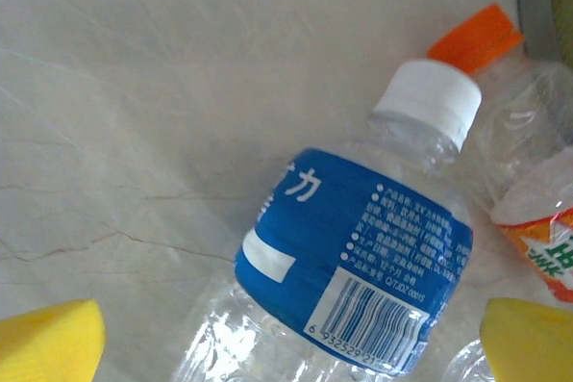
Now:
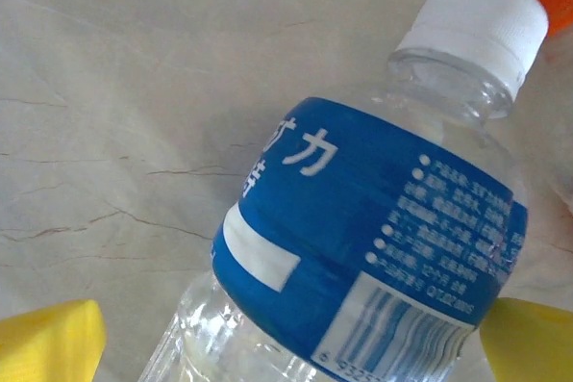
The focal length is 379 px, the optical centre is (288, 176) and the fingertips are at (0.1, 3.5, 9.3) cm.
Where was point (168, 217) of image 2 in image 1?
[160, 236]
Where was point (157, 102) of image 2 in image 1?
[149, 139]
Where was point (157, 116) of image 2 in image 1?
[149, 151]
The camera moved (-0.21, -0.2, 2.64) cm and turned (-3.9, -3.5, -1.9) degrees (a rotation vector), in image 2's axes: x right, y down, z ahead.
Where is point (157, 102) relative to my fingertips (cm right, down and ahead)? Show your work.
In image 1: (149, 139)
Lens distortion: small
Without the rotation = (149, 139) rotated by (3.9, 3.5, 1.9) degrees = (175, 110)
Parallax in x = 175 - 157 = 18 px
Pixels from centre = 175 - 288 = -113 px
Depth = (focal length * move right - pixels from centre * move ahead) / parallax = (379 * (-0.21) - (-113) * 2.64) / 18 = (-79.59 - (-298.32)) / 18 = 218.73 / 18 = 12.2 cm
Right of the camera = (x - centre x) * depth / focal length = (157 - 288) * 12.2 / 379 = -4.2 cm
Down from the camera = (y - centre y) * depth / focal length = (102 - 176) * 12.2 / 379 = -2.4 cm
From the fingertips = (right, down, depth) - fingertips = (-4.2, -2.4, 12.2) - (0.1, 3.5, 9.3) = (-4.3, -5.9, 2.9) cm
If I closed now, would that point be between the fingertips? no
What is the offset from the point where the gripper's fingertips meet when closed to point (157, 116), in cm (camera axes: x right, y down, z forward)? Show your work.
In image 1: (149, 151)
Lens distortion: small
Without the rotation = (149, 151) rotated by (3.9, 3.5, 1.9) degrees = (175, 122)
Parallax in x = 175 - 157 = 18 px
Pixels from centre = 175 - 288 = -113 px
Depth = (focal length * move right - pixels from centre * move ahead) / parallax = (379 * (-0.21) - (-113) * 2.64) / 18 = (-79.59 - (-298.32)) / 18 = 218.73 / 18 = 12.2 cm
Right of the camera = (x - centre x) * depth / focal length = (157 - 288) * 12.2 / 379 = -4.2 cm
Down from the camera = (y - centre y) * depth / focal length = (116 - 176) * 12.2 / 379 = -1.9 cm
From the fingertips = (right, down, depth) - fingertips = (-4.2, -1.9, 12.2) - (0.1, 3.5, 9.3) = (-4.3, -5.4, 2.9) cm
If I closed now, would that point be between the fingertips? no
